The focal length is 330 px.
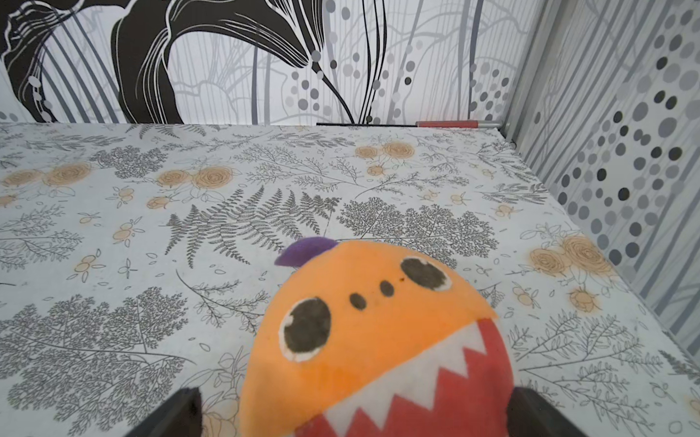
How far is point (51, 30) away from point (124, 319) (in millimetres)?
381

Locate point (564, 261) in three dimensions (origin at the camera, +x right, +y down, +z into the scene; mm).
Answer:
(184, 34, 277)

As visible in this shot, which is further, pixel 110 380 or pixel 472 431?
pixel 110 380

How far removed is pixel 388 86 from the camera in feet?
1.506

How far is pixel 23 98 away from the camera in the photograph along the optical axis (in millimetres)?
437

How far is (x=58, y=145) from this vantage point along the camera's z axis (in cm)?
39.1

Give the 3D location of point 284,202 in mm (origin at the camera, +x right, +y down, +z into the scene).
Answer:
(-64, -15, 326)

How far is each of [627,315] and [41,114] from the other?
0.689 metres

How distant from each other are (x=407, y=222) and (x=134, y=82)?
40.0cm

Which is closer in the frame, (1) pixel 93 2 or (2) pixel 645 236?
(2) pixel 645 236

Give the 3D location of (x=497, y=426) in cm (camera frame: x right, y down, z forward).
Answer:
(4.4, 5.8, 9.7)

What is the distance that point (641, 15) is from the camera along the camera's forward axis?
31.3cm

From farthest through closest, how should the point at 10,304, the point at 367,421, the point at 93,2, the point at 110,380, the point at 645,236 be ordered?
the point at 93,2 → the point at 645,236 → the point at 10,304 → the point at 110,380 → the point at 367,421

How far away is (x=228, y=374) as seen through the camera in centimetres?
19.9

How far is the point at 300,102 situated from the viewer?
465mm

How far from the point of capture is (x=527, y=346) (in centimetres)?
21.7

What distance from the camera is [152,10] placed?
39.2 cm

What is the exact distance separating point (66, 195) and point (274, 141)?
0.215 m

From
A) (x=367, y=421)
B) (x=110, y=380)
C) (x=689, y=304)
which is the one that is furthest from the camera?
(x=689, y=304)

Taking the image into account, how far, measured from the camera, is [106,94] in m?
0.442

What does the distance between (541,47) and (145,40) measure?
51.0 centimetres

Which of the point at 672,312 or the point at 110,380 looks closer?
the point at 110,380

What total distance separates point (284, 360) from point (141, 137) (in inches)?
16.15
